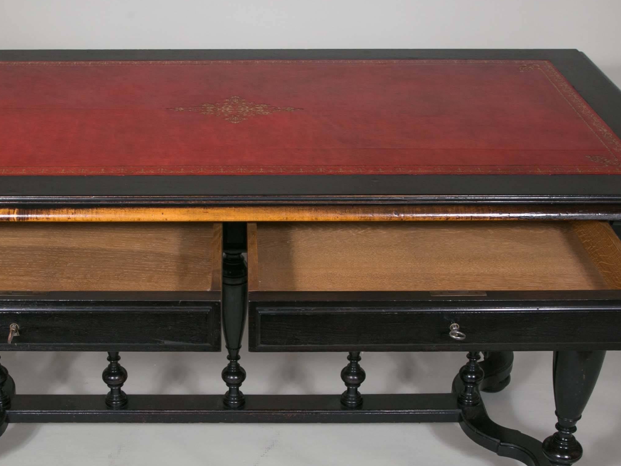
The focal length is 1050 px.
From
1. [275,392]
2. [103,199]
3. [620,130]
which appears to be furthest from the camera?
[275,392]

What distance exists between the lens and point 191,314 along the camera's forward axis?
6.03 feet

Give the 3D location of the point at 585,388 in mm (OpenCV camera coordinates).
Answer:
(535, 303, 2098)

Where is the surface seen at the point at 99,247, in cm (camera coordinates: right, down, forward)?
(-43, 3, 214)

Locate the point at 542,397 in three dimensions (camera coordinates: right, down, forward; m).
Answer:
(0.59, 0.42, 2.74)

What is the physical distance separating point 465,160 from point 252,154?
42 cm

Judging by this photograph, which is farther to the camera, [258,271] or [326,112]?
[326,112]

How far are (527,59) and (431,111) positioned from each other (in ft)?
1.49

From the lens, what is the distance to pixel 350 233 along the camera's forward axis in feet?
7.29

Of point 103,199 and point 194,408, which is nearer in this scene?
point 103,199

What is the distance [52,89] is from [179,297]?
80 centimetres

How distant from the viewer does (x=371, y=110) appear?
7.60 ft

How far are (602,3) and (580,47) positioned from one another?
137 millimetres

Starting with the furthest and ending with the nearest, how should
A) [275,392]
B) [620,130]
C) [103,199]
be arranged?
[275,392] → [620,130] → [103,199]

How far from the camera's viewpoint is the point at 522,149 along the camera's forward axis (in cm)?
216

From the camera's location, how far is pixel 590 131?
226 centimetres

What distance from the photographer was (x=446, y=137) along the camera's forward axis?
7.22 ft

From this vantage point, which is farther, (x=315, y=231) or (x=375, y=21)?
(x=375, y=21)

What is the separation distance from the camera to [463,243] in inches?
86.6

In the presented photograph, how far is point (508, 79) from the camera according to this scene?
253cm

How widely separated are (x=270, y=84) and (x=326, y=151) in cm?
40

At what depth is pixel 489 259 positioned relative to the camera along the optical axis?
2147 millimetres

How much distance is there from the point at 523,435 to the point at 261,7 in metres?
1.39
